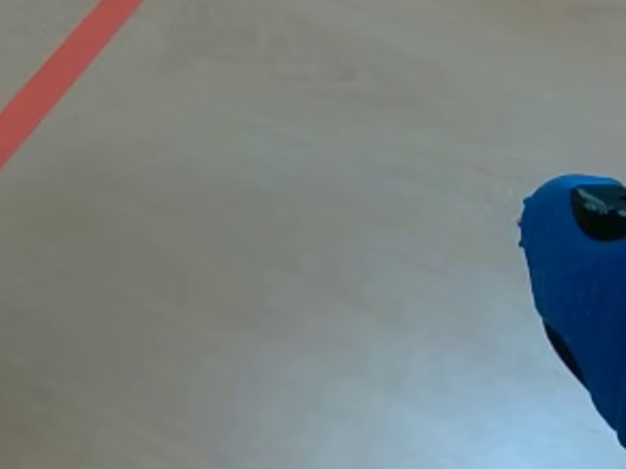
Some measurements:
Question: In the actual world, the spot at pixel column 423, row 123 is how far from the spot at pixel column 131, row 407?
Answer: 19.0 centimetres

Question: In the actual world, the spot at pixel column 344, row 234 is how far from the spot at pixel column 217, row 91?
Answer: 9.9 centimetres

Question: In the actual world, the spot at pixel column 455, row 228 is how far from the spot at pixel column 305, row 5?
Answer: 15.2 centimetres

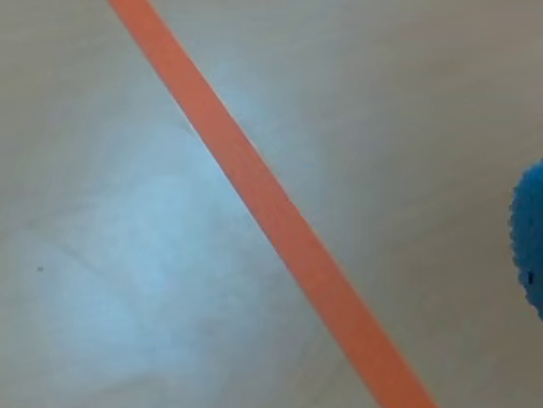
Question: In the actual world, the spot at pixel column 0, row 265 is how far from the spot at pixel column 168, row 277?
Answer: 6.6 centimetres

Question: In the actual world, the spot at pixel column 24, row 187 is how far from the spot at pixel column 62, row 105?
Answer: 4.9 centimetres

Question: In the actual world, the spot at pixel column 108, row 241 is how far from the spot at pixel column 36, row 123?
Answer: 7.0 centimetres

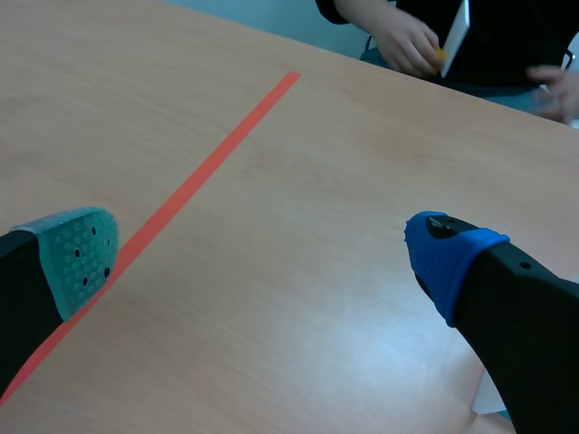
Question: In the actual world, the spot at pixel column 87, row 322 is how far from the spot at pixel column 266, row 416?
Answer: 17.0 centimetres

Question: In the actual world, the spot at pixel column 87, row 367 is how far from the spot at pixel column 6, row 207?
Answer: 20.6 centimetres

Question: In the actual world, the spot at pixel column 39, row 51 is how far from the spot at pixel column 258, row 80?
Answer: 34.2 centimetres

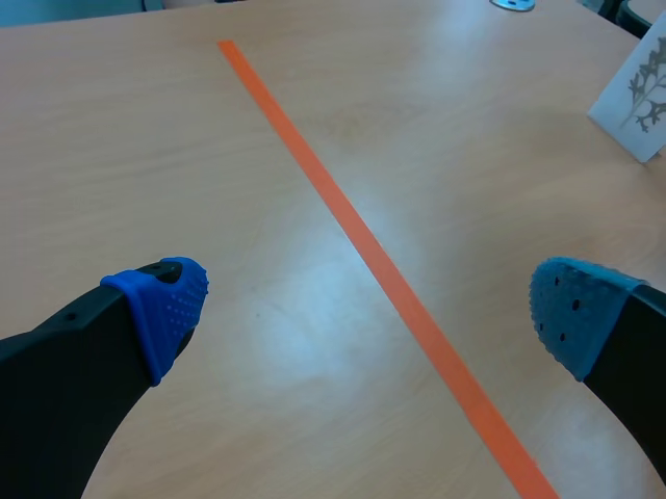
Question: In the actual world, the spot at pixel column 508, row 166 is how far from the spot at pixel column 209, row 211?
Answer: 28.7 centimetres

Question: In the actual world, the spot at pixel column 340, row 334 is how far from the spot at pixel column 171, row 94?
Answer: 30.8 centimetres

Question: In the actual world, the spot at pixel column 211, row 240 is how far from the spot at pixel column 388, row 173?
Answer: 17.0 centimetres

